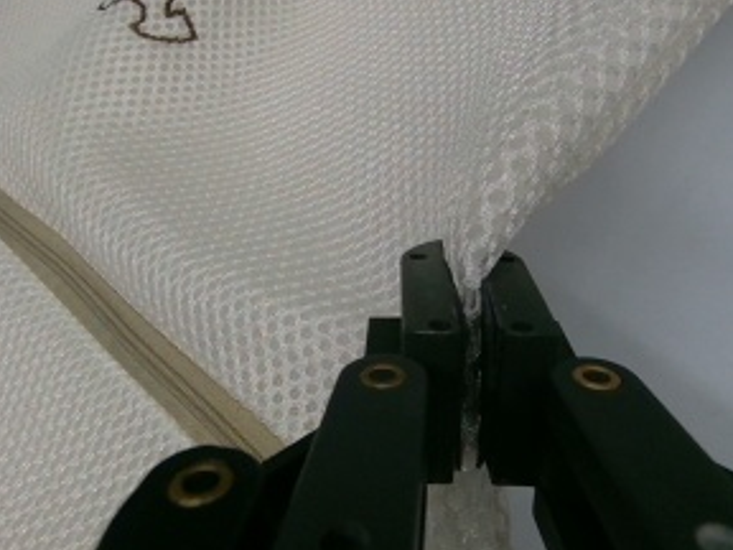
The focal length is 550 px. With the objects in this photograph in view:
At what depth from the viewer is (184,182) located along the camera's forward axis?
0.199 m

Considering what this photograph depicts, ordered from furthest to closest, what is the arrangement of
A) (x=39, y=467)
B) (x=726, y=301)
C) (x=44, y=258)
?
(x=44, y=258) > (x=39, y=467) > (x=726, y=301)

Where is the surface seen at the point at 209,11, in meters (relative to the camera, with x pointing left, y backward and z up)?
(0.060, -0.219, 0.103)

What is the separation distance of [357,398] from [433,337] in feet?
0.055

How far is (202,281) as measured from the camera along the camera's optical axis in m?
0.172

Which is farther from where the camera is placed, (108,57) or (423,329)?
(108,57)

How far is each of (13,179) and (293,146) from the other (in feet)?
0.377

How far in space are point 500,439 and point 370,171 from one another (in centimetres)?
11.5

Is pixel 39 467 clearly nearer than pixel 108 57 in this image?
Yes

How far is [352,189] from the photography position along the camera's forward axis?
0.179 metres

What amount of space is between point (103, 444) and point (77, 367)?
0.028 m

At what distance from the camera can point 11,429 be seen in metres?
0.181

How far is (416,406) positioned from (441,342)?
16mm

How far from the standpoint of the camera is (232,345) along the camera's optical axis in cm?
16.1

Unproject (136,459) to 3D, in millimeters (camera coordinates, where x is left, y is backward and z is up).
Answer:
(66, -164, -53)

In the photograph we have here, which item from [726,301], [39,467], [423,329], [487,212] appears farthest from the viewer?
[39,467]

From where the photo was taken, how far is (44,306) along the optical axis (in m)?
0.197

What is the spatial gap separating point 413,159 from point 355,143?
2.3 centimetres

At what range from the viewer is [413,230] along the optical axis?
16.4 centimetres

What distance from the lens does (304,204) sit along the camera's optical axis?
18.4cm

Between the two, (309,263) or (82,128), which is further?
(82,128)

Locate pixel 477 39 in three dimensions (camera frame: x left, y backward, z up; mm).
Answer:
(-35, -169, 73)

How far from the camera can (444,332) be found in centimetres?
8.1
